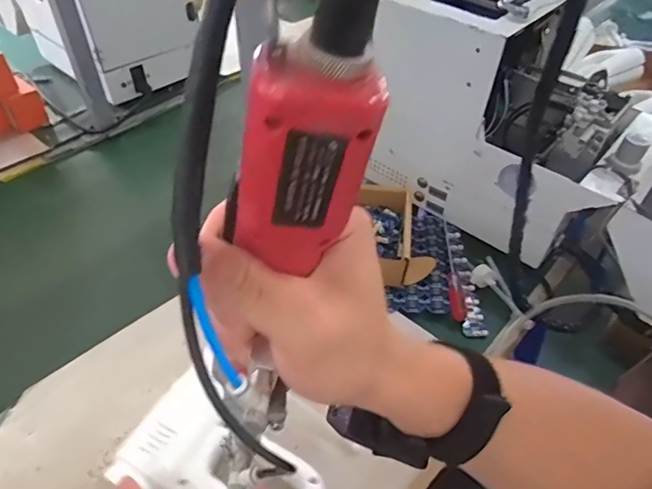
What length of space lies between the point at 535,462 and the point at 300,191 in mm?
251

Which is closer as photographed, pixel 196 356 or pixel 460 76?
pixel 196 356

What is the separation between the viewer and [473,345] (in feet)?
1.909

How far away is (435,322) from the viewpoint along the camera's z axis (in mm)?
583

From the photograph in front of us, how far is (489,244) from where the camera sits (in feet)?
2.211

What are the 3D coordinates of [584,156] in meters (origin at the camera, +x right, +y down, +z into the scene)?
(0.306, -0.103, 0.582)

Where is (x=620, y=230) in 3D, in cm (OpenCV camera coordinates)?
(32.1, -1.5, 53.6)

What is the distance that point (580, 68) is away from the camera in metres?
0.877

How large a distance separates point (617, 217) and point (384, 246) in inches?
10.28

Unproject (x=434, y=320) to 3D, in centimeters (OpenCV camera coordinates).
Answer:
(13.1, 9.2, 58.6)

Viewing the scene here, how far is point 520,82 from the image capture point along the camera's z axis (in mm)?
635

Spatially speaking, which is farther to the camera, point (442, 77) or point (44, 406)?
point (442, 77)

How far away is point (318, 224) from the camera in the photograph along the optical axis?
165 mm

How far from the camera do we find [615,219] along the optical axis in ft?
1.750

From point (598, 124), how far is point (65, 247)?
78.2 cm

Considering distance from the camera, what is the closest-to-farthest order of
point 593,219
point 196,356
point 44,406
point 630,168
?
1. point 196,356
2. point 44,406
3. point 630,168
4. point 593,219

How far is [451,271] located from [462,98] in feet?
0.699

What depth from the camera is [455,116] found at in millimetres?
609

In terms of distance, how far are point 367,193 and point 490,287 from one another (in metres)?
0.207

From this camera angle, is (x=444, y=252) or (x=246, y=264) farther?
(x=444, y=252)

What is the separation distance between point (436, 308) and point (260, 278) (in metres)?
0.454

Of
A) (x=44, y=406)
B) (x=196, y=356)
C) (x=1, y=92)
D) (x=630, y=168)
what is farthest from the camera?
(x=1, y=92)

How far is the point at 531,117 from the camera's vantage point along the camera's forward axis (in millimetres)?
634
